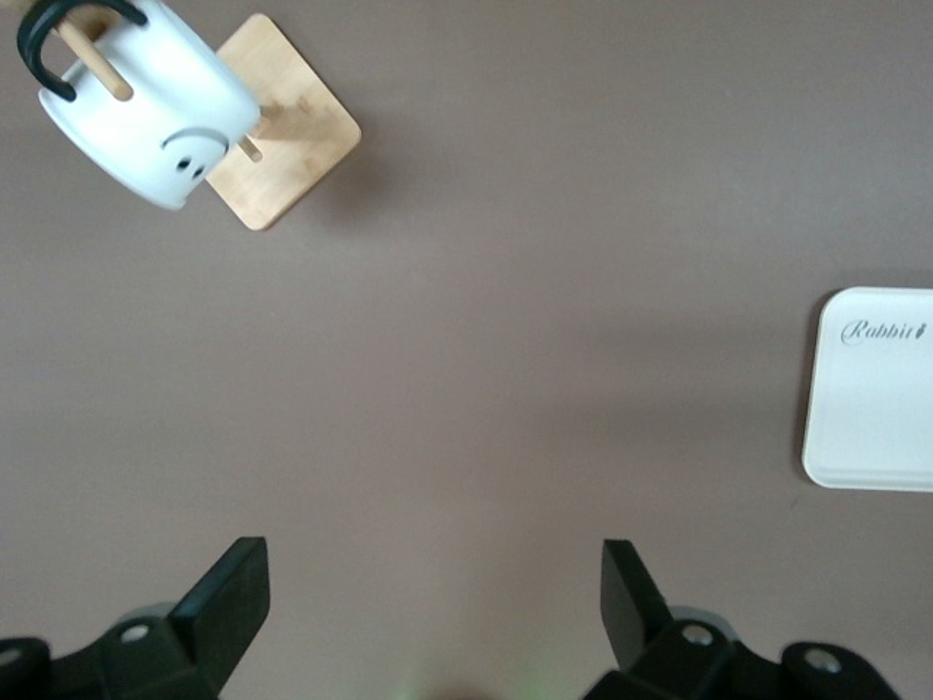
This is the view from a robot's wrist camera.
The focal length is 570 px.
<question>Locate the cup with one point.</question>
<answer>(153, 104)</answer>
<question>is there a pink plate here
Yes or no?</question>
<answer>No.</answer>
